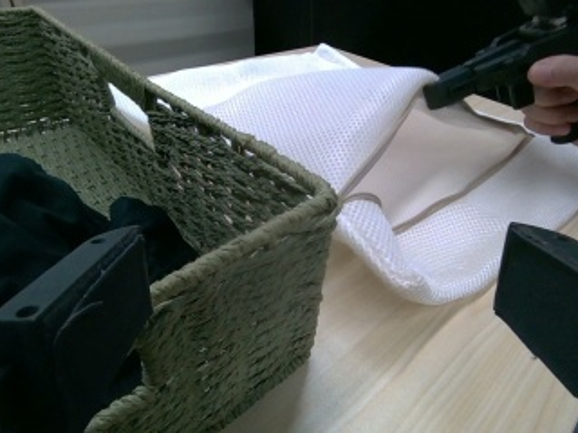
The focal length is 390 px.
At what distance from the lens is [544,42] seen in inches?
11.87

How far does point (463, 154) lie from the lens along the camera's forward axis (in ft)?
1.314

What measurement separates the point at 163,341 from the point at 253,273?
0.037m

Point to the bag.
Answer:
(298,116)

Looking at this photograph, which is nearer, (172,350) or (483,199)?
(172,350)

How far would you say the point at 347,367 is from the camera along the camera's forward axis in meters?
0.225

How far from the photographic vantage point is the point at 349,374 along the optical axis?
221mm

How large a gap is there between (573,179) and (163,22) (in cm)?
147.1

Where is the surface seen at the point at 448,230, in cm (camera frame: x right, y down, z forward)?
(13.2, 1.1, 32.5)

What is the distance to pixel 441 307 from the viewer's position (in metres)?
0.266

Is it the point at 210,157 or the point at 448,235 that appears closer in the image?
the point at 210,157

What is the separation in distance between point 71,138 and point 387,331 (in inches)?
14.11

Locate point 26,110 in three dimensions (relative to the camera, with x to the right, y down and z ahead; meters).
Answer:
(-0.268, -0.108, 0.394)

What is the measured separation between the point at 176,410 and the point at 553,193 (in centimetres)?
38.0

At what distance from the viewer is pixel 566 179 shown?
0.391m

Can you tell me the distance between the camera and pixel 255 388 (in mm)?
194

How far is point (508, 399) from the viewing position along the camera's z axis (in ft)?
0.716

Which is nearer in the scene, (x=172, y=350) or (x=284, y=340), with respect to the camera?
(x=172, y=350)
